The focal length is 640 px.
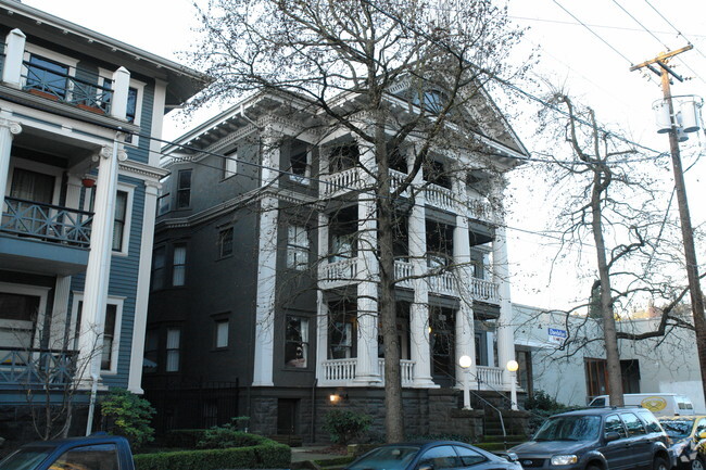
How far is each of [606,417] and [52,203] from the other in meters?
15.9

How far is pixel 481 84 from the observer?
1520cm

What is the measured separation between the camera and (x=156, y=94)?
21.8 metres

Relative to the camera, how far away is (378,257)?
15.8 meters

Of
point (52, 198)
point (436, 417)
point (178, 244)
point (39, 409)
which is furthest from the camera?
point (178, 244)

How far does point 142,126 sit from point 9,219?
5.42m

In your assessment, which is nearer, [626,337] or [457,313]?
[626,337]

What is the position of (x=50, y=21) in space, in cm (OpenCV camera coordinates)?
(-887, -628, 1886)

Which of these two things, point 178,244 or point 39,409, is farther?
point 178,244

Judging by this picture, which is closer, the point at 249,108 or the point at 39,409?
the point at 39,409

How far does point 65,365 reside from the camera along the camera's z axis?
599 inches

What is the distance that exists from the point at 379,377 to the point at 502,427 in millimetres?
5068

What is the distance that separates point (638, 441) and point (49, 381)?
1300cm

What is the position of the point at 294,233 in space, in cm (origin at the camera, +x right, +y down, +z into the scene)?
(-226, -4, 2495)

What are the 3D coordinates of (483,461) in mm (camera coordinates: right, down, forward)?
(2261, 3922, 11109)

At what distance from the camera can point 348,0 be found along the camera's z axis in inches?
621

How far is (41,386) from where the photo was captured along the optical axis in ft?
50.0

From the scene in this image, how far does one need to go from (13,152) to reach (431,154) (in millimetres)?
11935

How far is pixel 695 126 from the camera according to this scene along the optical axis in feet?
58.1

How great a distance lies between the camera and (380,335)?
80.9 ft

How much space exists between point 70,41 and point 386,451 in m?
16.0

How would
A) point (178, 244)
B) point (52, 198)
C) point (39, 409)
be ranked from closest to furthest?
point (39, 409)
point (52, 198)
point (178, 244)

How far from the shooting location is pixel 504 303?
27.7 metres
